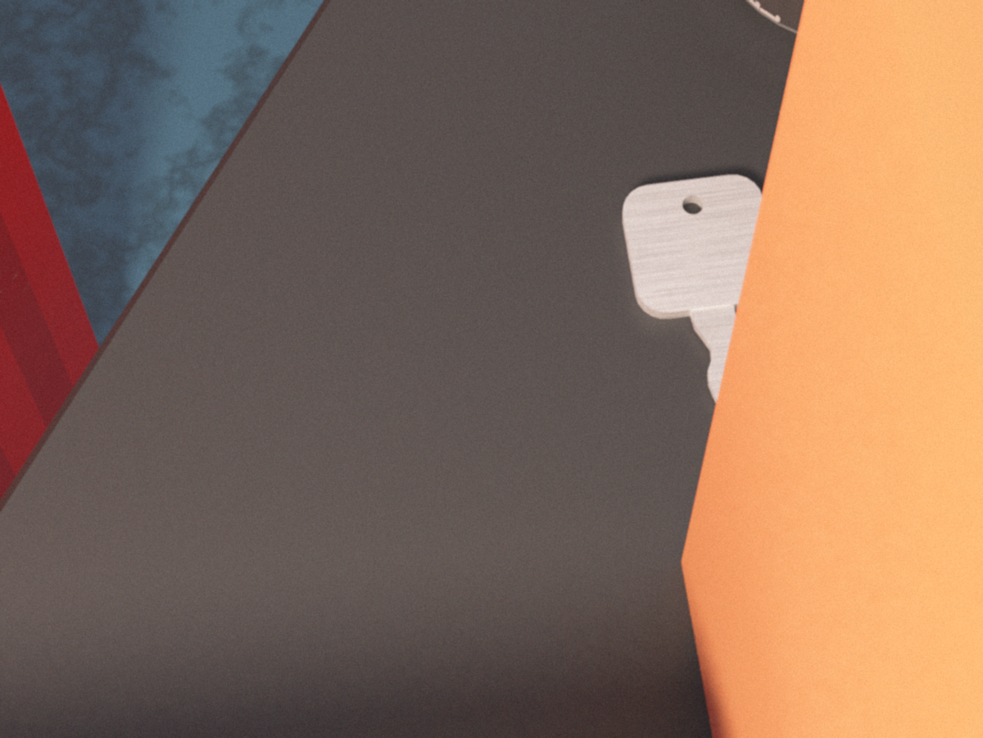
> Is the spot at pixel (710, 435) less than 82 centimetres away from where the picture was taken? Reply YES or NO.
YES
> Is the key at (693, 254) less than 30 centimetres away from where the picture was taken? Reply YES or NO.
NO
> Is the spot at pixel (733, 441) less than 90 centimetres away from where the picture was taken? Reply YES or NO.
YES
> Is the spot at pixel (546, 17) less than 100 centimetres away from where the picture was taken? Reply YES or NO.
YES
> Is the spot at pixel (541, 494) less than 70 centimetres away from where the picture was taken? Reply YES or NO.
YES
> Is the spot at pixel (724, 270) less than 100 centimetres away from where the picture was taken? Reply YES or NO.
YES
